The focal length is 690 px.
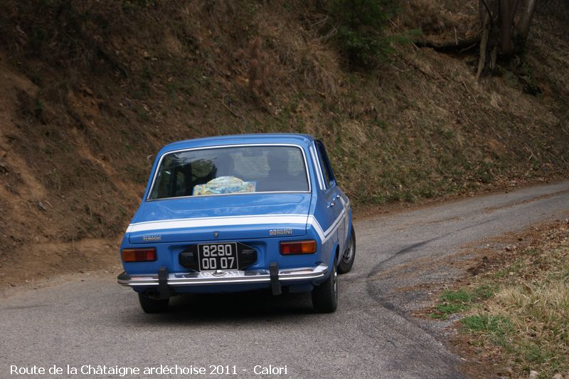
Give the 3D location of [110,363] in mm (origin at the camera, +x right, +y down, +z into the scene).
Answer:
(-1319, 1319, 5258)

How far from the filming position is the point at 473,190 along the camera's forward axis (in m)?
18.8

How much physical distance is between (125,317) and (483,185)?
14430 mm

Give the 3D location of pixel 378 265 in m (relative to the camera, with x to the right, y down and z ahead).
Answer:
(1.29, 1.03, 9.46)

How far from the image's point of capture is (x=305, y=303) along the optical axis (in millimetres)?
7328

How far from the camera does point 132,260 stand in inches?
250

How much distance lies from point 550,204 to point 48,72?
10.8 metres

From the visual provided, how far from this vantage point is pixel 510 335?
18.3ft

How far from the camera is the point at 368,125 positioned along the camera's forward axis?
2053 cm

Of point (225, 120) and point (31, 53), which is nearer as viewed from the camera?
point (31, 53)

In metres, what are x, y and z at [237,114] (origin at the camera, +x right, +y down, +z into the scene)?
(-1.18, -1.91, 17.62)

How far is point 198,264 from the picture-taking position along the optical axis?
20.5ft

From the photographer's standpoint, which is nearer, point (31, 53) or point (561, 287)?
point (561, 287)

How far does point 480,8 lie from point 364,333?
76.7 feet

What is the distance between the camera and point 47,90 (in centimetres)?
1361

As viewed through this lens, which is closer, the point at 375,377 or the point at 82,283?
the point at 375,377

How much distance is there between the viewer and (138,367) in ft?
16.9

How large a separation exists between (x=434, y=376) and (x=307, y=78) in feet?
53.7

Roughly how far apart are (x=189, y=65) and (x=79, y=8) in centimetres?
409

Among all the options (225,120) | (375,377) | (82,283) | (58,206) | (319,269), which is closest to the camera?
(375,377)

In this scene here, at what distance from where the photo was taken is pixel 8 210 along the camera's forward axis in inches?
438

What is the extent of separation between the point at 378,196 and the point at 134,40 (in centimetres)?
716

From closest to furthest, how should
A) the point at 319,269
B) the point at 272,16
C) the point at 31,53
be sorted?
the point at 319,269 → the point at 31,53 → the point at 272,16
